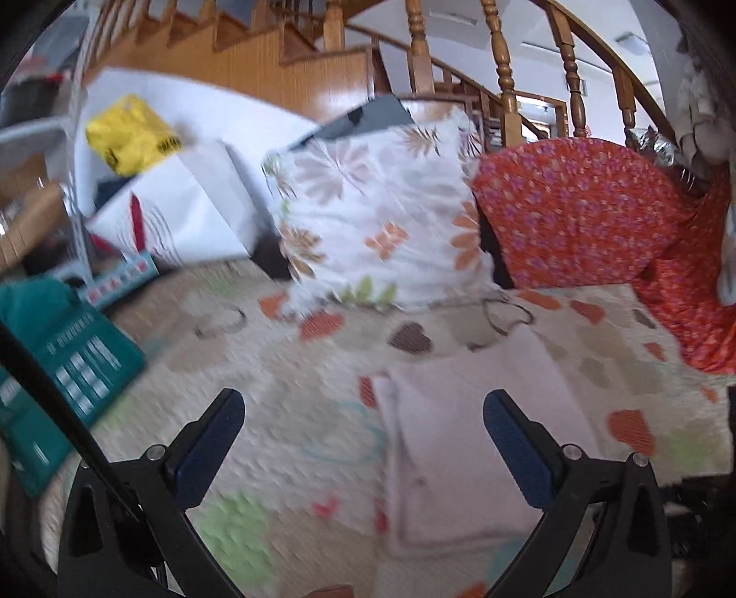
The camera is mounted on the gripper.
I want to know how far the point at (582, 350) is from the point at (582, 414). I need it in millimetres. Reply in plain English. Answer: Somewhere around 173 millimetres.
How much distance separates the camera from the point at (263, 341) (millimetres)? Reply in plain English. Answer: 458 millimetres.
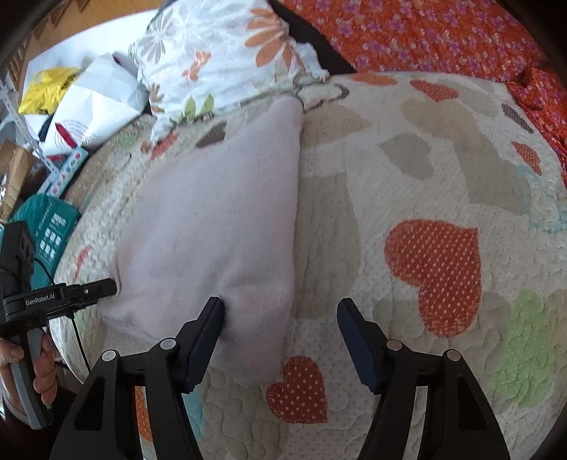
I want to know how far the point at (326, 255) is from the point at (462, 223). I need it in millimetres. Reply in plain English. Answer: Somewhere around 122 millimetres.
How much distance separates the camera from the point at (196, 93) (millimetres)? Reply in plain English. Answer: 354 millimetres.
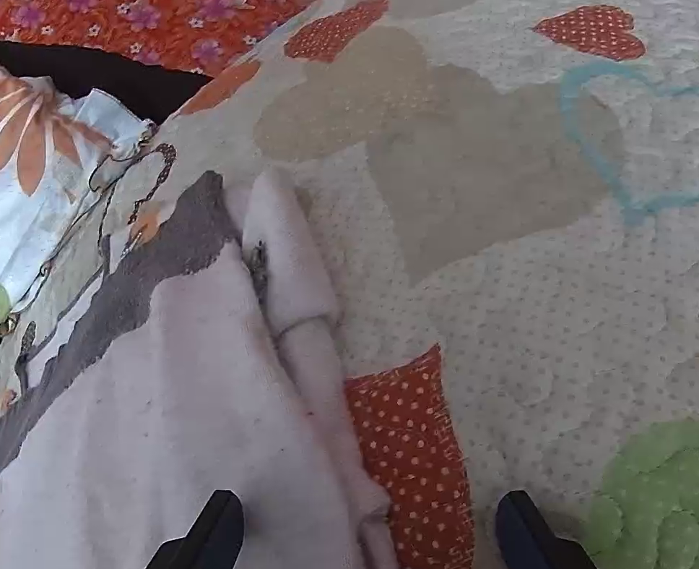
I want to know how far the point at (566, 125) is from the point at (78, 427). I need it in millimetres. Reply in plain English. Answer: Somewhere around 255 millimetres.
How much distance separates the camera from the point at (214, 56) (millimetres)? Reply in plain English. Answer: 423 millimetres.
